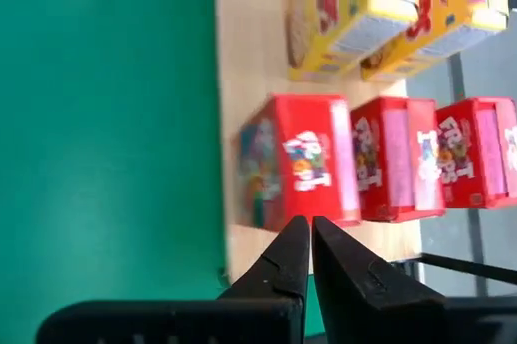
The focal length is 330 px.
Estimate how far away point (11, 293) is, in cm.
24.2
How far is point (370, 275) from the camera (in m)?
0.066
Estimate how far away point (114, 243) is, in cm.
26.9
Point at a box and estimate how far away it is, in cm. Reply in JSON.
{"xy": [394, 128], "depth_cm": 17.3}
